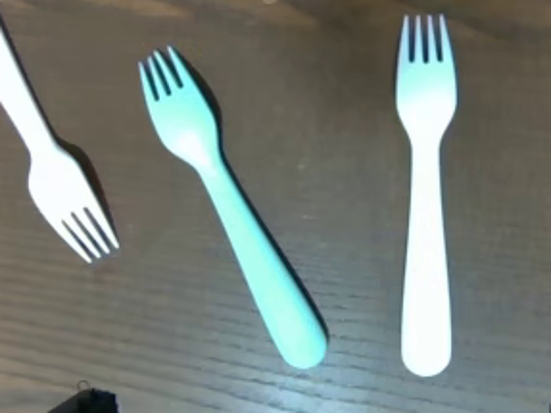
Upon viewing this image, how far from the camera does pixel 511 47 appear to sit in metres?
0.268

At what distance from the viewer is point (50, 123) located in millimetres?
302

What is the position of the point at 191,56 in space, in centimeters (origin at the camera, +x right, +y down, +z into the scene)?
(-3.8, -6.9, 29.1)

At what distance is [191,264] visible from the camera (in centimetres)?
29.4

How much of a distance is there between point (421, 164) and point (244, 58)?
0.093 metres

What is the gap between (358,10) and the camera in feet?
0.913

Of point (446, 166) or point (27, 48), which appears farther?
point (27, 48)

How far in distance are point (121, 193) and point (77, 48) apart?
0.070m

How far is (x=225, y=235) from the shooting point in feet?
0.955

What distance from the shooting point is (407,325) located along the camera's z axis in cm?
27.4

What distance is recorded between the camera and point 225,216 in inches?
11.33

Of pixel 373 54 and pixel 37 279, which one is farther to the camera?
pixel 37 279

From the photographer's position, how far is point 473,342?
0.275 meters

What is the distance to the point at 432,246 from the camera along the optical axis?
274mm

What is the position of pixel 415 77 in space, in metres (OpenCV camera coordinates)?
(0.061, -0.055, 0.264)

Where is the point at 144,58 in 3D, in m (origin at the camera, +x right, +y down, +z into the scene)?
(-0.059, -0.068, 0.294)

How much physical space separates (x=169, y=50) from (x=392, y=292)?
0.150m

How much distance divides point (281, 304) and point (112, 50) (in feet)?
0.462

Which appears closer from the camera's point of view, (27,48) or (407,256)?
(407,256)

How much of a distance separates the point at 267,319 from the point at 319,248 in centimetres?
4.0

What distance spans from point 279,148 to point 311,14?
0.062 m
